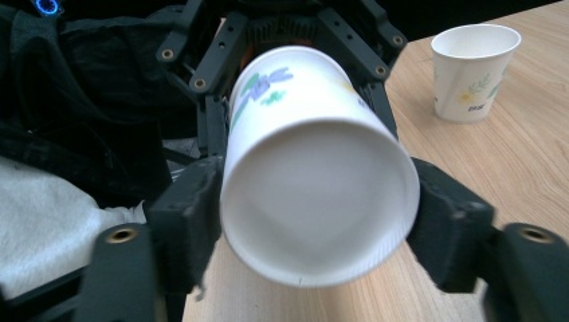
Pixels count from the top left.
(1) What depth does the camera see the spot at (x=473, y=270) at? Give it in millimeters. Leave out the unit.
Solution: 71
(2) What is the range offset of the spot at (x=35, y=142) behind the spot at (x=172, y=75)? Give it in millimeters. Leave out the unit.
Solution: 139
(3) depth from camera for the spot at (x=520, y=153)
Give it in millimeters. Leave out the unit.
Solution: 266
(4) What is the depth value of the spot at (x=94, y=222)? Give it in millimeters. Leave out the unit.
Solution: 271
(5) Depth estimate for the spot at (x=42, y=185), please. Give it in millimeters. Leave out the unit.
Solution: 271
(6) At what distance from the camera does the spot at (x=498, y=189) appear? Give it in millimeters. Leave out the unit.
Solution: 246
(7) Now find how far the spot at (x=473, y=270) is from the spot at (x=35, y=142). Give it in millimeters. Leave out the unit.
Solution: 356
